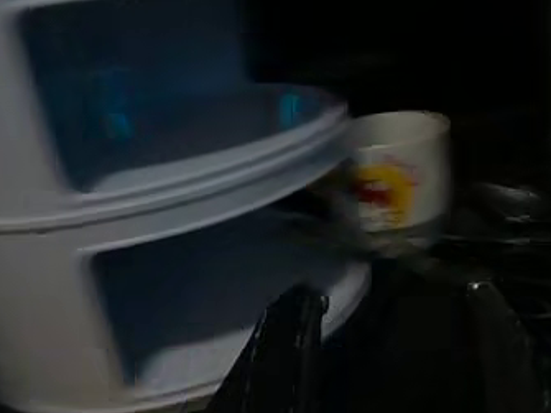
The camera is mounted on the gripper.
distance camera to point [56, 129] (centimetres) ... 28.6
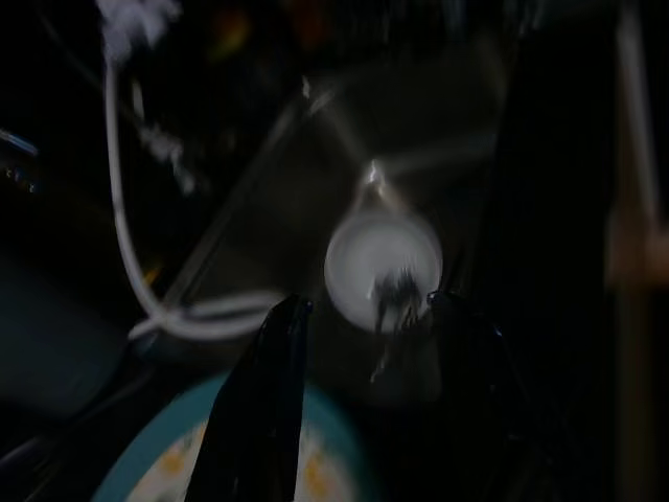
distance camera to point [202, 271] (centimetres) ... 53.7
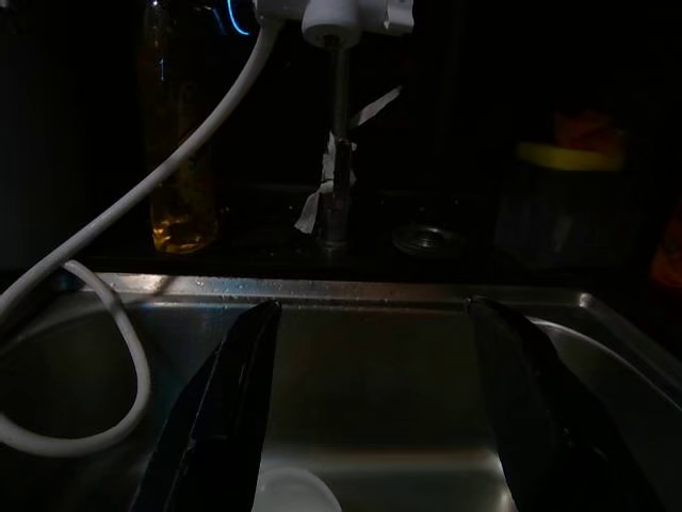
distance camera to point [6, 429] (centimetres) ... 24.8
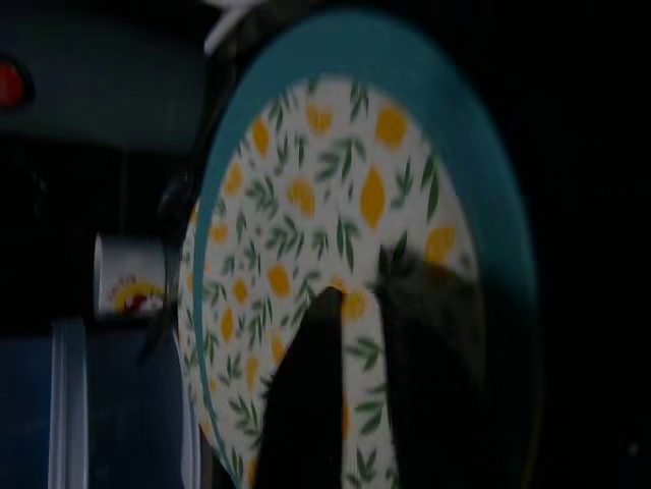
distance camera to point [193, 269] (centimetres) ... 25.3
